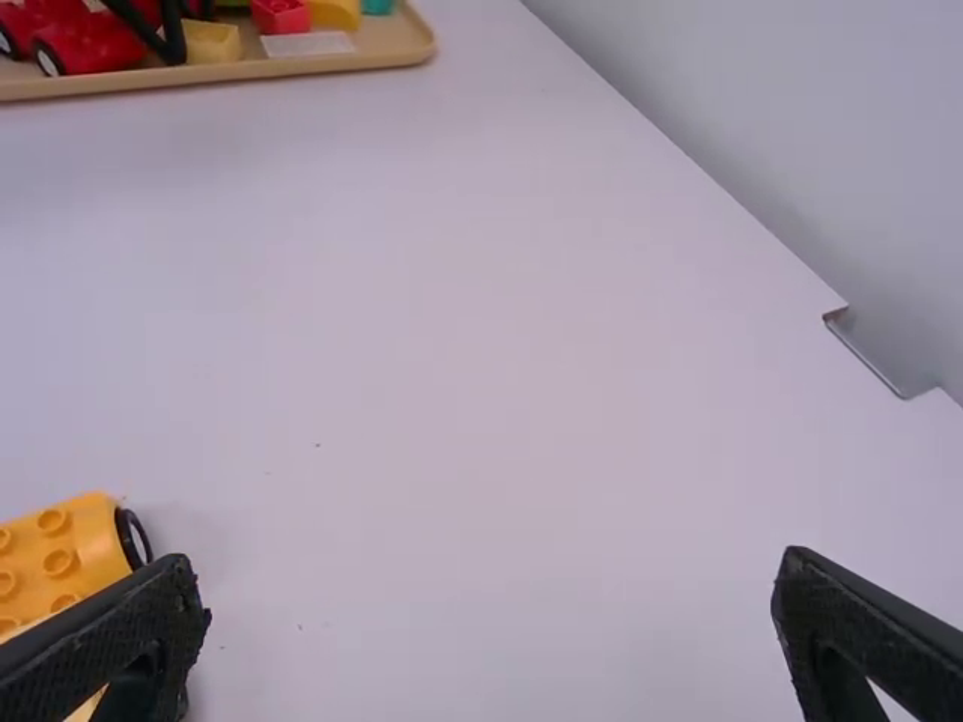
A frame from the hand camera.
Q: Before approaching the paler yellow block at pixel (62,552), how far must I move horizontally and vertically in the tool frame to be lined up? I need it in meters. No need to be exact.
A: left 0.14, down 0.07
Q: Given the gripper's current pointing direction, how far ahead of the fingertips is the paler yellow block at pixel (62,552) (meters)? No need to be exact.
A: 0.08
